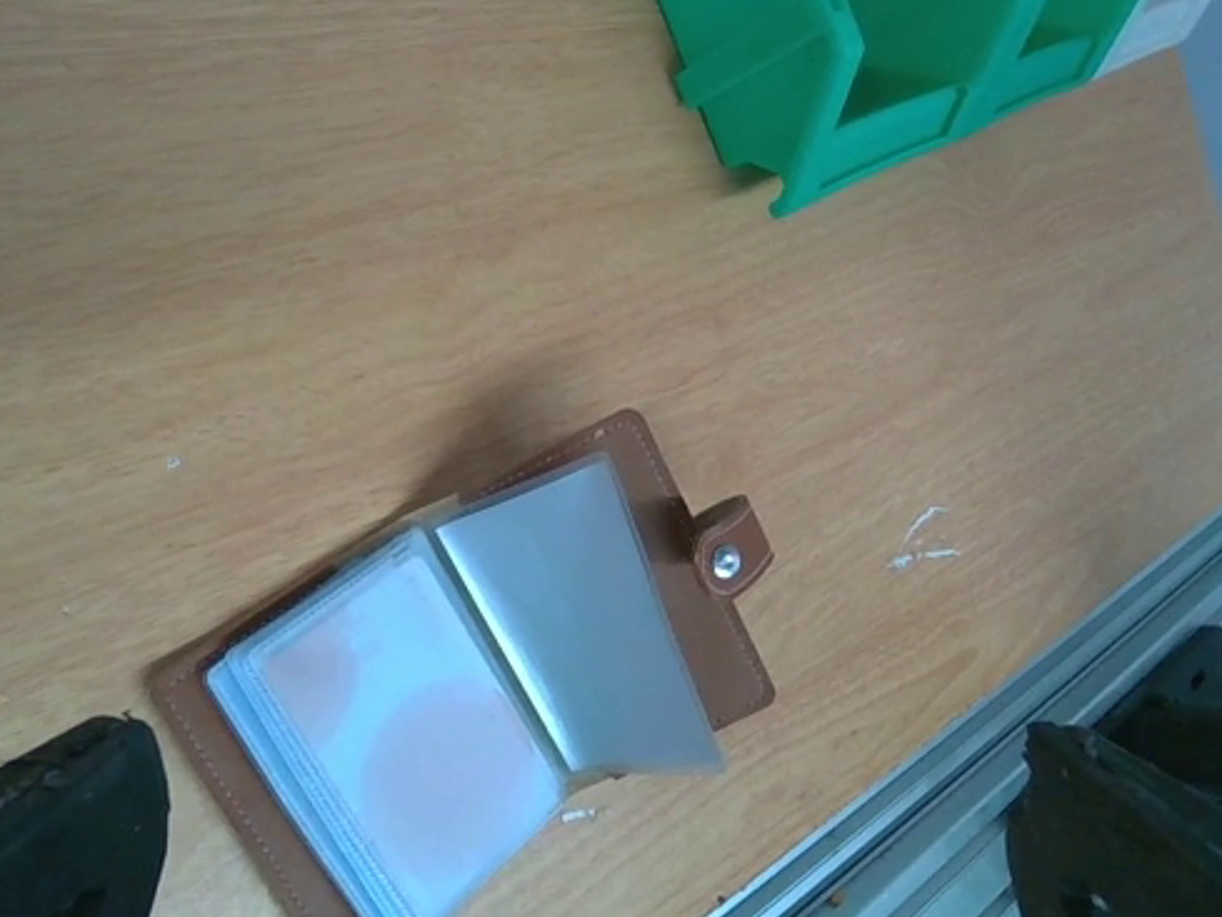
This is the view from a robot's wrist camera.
Query: Taking x to grow rightward, would the offset dx = x_object - x_centre for the red blot be negative or positive?
A) positive
B) negative
Result: B
Query: If the robot was trying to centre the red blot, did its aim overshoot to the right?
A) no
B) yes
Result: B
